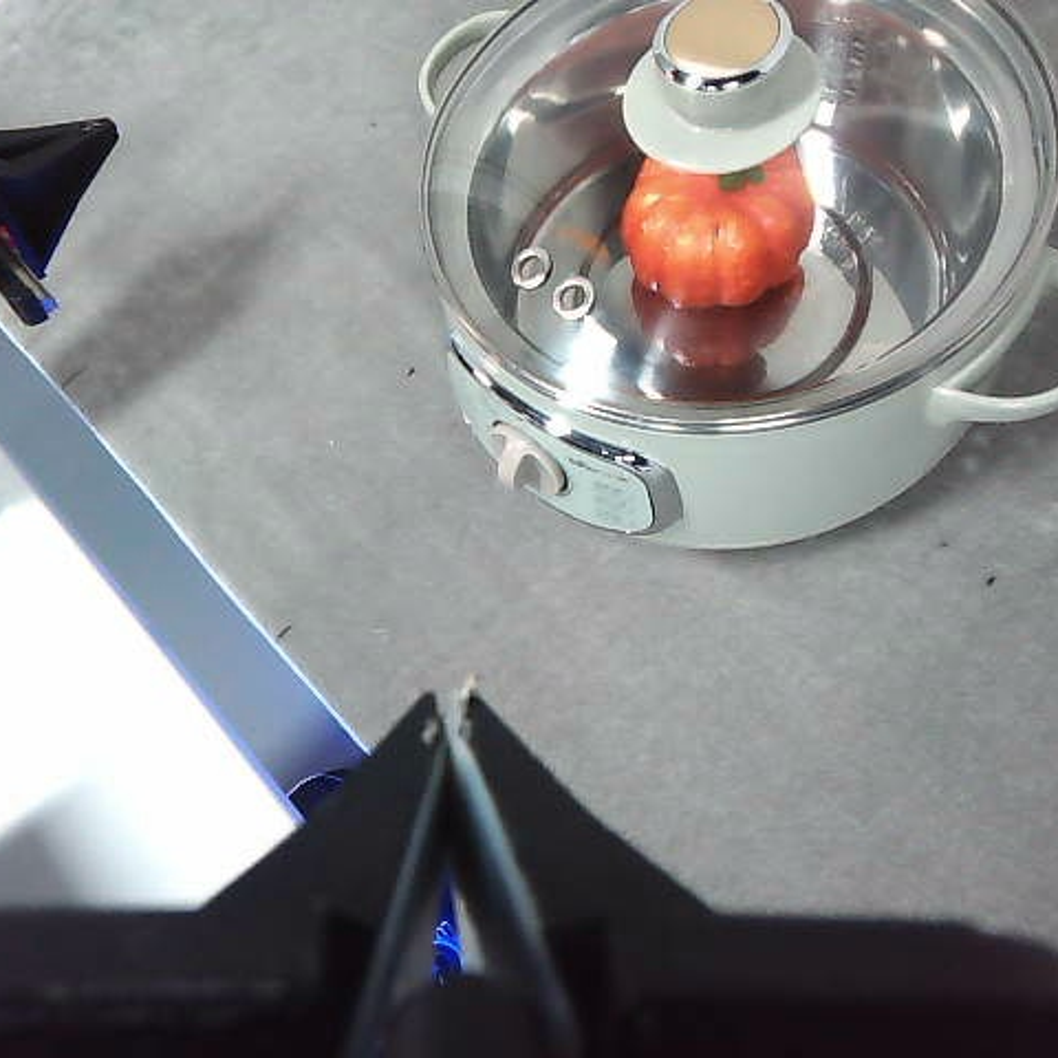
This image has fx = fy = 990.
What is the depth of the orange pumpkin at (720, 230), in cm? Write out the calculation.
Physical size ≈ 7.9 cm
Endpoints: (622, 237), (811, 225)
Size in pixels = √((811 - 622)² + (237 - 225)²) = 189 px
Distance from the camera = focal length × physical size / size in pixels = 990 × 7.9 / 189 = 41.4 cm
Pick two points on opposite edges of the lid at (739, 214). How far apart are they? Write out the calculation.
Physical size ≈ 23.3 cm
Endpoints: (424, 214), (1052, 214)
Size in pixels = 1052 - 424 = 628 px
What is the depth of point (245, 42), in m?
0.676
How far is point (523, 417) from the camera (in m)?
0.389
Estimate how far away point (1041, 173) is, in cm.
35.9
